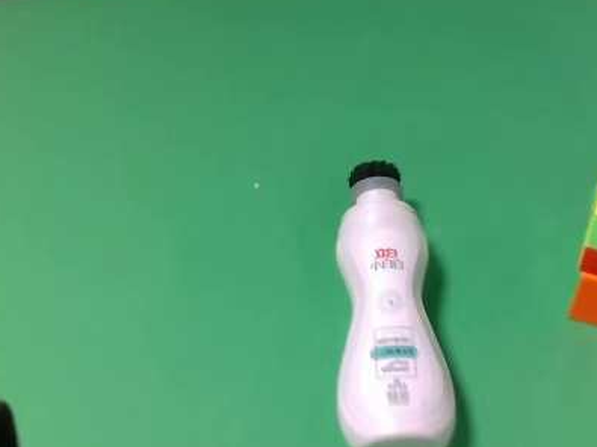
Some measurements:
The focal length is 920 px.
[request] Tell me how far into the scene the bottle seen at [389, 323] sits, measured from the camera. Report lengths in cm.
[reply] 32.8 centimetres.
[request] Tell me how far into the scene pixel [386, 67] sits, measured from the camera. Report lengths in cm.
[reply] 46.5 centimetres.
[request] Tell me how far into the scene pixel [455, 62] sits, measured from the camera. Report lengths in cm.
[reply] 46.1 centimetres.
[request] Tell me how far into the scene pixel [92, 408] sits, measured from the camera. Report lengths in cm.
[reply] 35.3 centimetres.
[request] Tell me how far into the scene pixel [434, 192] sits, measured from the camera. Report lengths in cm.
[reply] 40.6 centimetres.
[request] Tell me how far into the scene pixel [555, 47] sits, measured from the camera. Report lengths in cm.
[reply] 46.1 centimetres.
